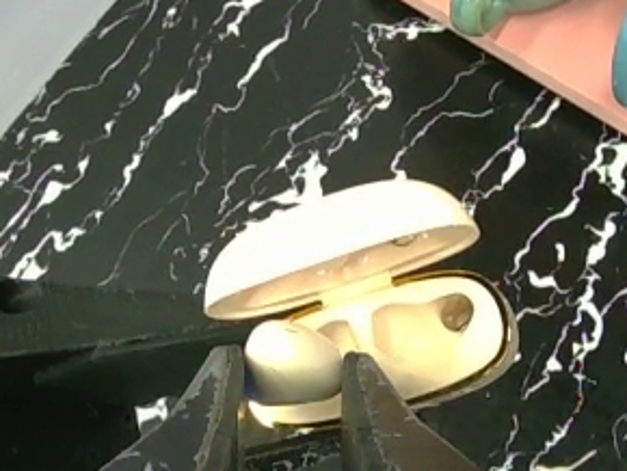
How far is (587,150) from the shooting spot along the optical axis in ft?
1.68

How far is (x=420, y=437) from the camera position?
102 millimetres

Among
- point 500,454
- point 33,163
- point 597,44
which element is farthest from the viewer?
point 33,163

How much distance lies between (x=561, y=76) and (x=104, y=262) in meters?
0.31

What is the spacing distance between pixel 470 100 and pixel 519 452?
0.739 feet

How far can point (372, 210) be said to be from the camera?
151 millimetres

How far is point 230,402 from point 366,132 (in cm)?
44.9

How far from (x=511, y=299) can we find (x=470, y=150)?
4.03 inches

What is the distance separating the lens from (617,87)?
42.8cm

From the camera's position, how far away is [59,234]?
582 mm

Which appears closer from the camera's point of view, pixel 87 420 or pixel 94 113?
pixel 87 420

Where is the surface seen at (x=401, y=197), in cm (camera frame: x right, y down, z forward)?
(1.5, -0.7, 15.1)

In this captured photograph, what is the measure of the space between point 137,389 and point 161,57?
0.47m

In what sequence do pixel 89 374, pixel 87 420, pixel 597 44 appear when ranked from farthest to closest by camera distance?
pixel 597 44
pixel 87 420
pixel 89 374

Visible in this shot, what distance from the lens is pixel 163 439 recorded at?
0.332 ft

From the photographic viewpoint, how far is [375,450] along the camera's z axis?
0.10 meters

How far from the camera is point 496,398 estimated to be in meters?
0.46

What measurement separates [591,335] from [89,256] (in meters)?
0.32

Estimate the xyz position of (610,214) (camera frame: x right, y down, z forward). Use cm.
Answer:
(17.1, -1.2, 48.9)

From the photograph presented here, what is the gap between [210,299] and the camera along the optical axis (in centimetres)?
16.0

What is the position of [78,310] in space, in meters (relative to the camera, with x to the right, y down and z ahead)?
(-0.048, 0.015, 0.171)

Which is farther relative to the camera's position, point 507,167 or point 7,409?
point 507,167

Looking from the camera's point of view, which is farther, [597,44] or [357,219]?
[597,44]
